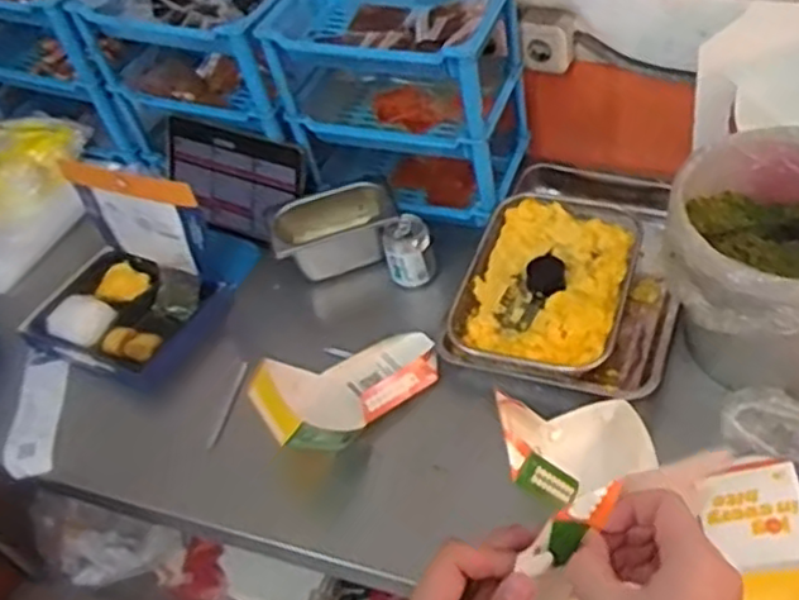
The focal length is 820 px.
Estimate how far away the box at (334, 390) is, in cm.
98.9
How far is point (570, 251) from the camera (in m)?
1.078
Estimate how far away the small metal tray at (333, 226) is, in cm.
117.8
